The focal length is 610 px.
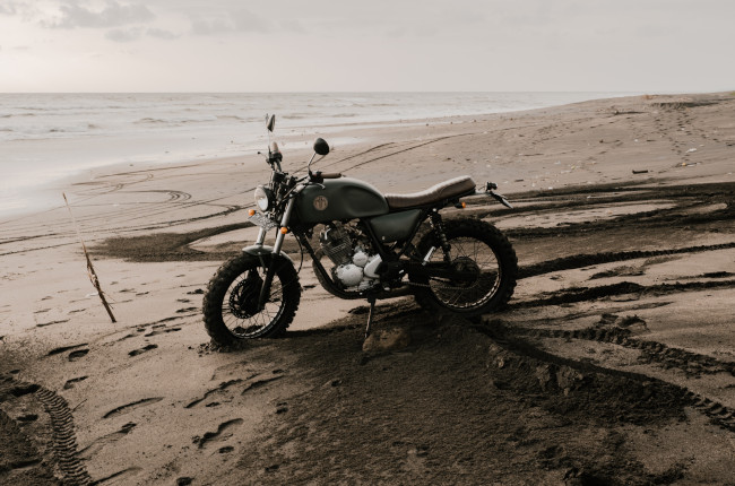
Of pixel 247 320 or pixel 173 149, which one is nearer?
pixel 247 320

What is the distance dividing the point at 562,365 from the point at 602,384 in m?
0.28

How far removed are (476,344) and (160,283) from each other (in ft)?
11.2

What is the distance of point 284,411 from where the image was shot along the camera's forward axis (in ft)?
10.7

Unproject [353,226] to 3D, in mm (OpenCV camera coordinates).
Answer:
(-103, -120, 4418)

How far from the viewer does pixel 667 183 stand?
28.2 feet

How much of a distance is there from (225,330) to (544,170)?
818 cm

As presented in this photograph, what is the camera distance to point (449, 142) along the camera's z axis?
577 inches

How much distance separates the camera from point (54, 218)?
31.7ft

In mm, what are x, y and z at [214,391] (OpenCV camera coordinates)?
(-906, 879, 3580)

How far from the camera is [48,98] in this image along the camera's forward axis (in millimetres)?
60938

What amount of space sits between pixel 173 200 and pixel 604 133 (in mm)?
9370

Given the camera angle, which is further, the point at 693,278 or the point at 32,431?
the point at 693,278

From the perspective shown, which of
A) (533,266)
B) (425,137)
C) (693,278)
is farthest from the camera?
(425,137)

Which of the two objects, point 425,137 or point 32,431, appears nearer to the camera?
point 32,431

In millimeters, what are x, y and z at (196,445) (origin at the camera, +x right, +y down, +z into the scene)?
(-852, 1010, 3012)

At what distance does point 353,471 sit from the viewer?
8.76 feet

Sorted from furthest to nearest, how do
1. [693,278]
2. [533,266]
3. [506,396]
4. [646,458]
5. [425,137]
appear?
[425,137], [533,266], [693,278], [506,396], [646,458]

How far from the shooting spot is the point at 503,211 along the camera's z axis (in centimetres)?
782

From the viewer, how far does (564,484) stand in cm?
244

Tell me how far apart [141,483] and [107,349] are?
1741 millimetres

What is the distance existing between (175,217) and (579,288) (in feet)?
21.7

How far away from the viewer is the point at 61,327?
15.6 ft
